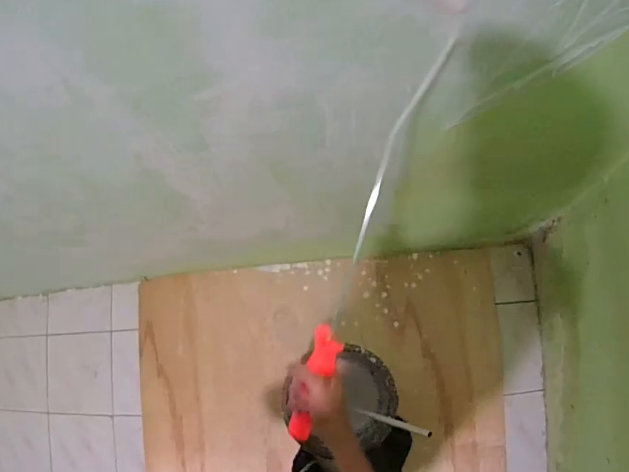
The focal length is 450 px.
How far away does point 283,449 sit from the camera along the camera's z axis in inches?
50.61

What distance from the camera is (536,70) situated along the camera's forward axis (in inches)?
23.95

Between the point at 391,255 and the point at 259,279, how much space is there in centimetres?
45.2

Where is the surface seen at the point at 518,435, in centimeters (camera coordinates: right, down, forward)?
(66.9, 61.4, 123.3)

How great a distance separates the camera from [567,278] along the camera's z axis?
1187 mm

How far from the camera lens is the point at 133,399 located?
1.381m

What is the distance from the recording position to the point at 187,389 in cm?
139.6

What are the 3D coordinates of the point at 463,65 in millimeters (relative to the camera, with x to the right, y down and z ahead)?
(212, -249, 587)

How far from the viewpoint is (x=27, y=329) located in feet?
4.940

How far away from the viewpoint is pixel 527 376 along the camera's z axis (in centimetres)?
131.5

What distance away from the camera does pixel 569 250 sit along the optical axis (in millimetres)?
1189

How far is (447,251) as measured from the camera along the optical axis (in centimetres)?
147.5

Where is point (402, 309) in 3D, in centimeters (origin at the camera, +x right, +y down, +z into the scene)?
(28.6, 23.2, 142.3)
